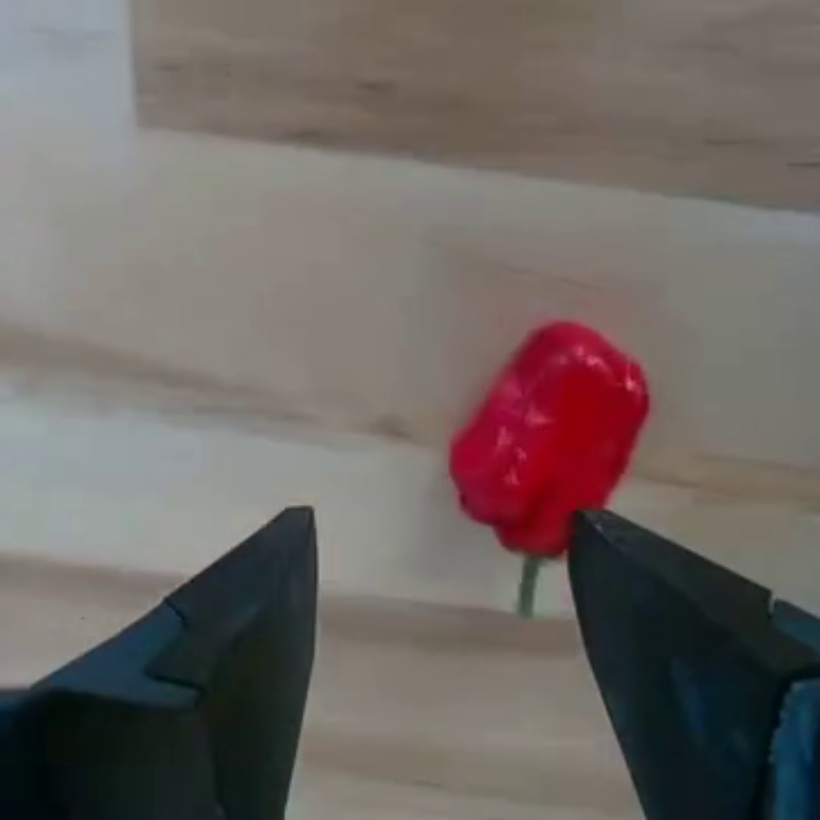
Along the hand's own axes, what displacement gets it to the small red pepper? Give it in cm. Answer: Approximately 1.5 cm right, 0.9 cm up and 1.6 cm forward.
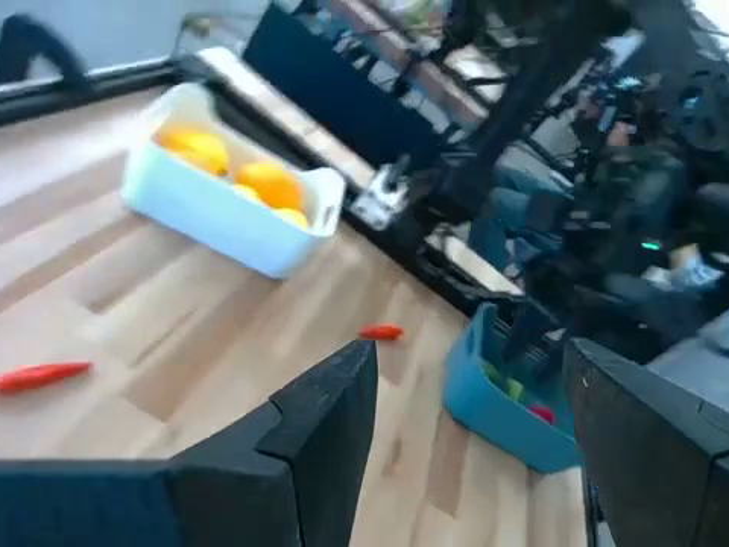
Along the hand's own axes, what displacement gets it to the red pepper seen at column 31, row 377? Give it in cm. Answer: Approximately 27.0 cm left, 11.3 cm down and 17.6 cm forward.
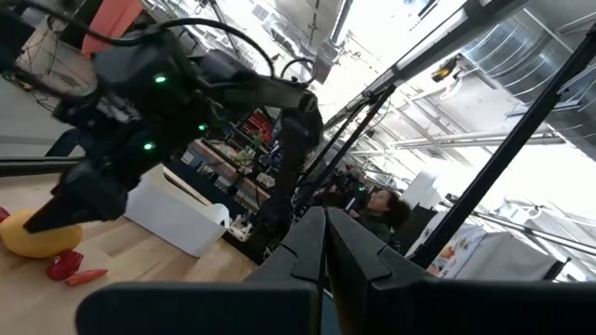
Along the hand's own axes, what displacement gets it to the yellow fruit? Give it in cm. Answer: Approximately 28.7 cm left, 12.9 cm down and 17.6 cm forward.
